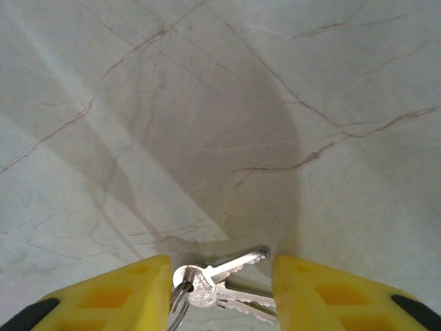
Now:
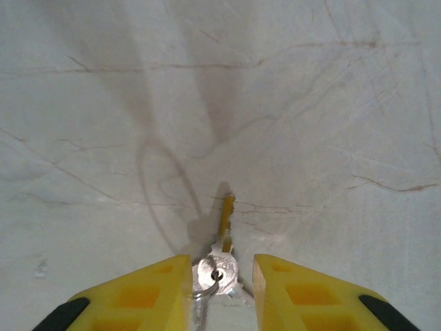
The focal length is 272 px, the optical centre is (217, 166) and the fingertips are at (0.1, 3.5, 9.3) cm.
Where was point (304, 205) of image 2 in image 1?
[206, 218]
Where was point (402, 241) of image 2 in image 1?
[336, 223]
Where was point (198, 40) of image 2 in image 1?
[44, 111]
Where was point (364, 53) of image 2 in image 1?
[160, 45]
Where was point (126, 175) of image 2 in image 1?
[68, 237]
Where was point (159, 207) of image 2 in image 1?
[102, 255]
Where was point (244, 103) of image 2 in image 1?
[101, 145]
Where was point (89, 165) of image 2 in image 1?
[45, 237]
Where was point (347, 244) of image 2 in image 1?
[274, 245]
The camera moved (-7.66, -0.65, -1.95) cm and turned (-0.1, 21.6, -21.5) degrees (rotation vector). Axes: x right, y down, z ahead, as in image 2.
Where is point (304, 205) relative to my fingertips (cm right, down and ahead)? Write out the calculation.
Match in image 1: (206, 218)
Lens distortion: small
With the camera's turn undone = (206, 218) rotated by (0.1, -21.6, 21.5) degrees = (78, 194)
Parallax in x = 78 - 304 = -226 px
Pixels from centre = 78 - 217 = -139 px
Depth = (focal length * move right - pixels from centre * move ahead) / parallax = (272 * (-7.66) - (-139) * (-1.95)) / (-226) = (-2083.52 - 271.05) / (-226) = -2354.57 / (-226) = 10.4 cm
Right of the camera = (x - centre x) * depth / focal length = (304 - 217) * 10.4 / 272 = 3.3 cm
Down from the camera = (y - centre y) * depth / focal length = (205 - 166) * 10.4 / 272 = 1.5 cm
Offset = (right, down, depth) - fingertips = (3.3, 1.5, 10.4) - (0.1, 3.5, 9.3) = (3.2, -2.0, 1.1) cm
If I closed now, would that point be between the fingertips? no
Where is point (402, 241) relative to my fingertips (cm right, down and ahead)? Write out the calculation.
Match in image 1: (336, 223)
Lens distortion: small
With the camera's turn undone = (336, 223) rotated by (0.1, -21.6, 21.5) degrees = (203, 237)
Parallax in x = 203 - 402 = -199 px
Pixels from centre = 203 - 217 = -14 px
Depth = (focal length * move right - pixels from centre * move ahead) / parallax = (272 * (-7.66) - (-14) * (-1.95)) / (-199) = (-2083.52 - 27.3) / (-199) = -2110.82 / (-199) = 10.6 cm
Right of the camera = (x - centre x) * depth / focal length = (402 - 217) * 10.6 / 272 = 7.2 cm
Down from the camera = (y - centre y) * depth / focal length = (241 - 166) * 10.6 / 272 = 2.9 cm
Offset = (right, down, depth) - fingertips = (7.2, 2.9, 10.6) - (0.1, 3.5, 9.3) = (7.1, -0.6, 1.3) cm
If I closed now, would that point be between the fingertips? no
